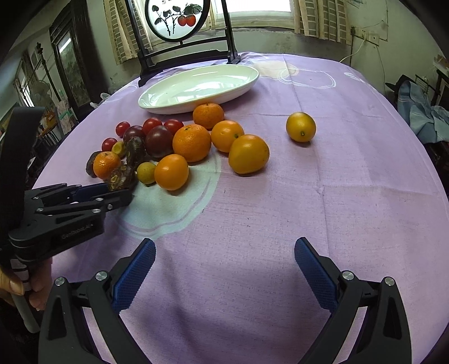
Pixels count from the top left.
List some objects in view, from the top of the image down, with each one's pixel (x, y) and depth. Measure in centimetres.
- white oval plate: [181, 92]; 34.0 cm
- orange fruit: [207, 115]; 21.6 cm
- red cherry tomato: [150, 123]; 20.8 cm
- red cherry tomato: [173, 125]; 21.4 cm
- orange fruit: [300, 127]; 17.3 cm
- red cherry tomato: [120, 129]; 26.1 cm
- orange fruit: [223, 134]; 17.4 cm
- orange fruit: [192, 142]; 17.5 cm
- red cherry tomato: [107, 144]; 22.8 cm
- dark brown dried fruit: [136, 152]; 18.7 cm
- orange fruit: [248, 153]; 15.3 cm
- orange fruit: [105, 162]; 18.9 cm
- dark brown dried fruit: [89, 168]; 20.4 cm
- orange fruit: [171, 173]; 15.7 cm

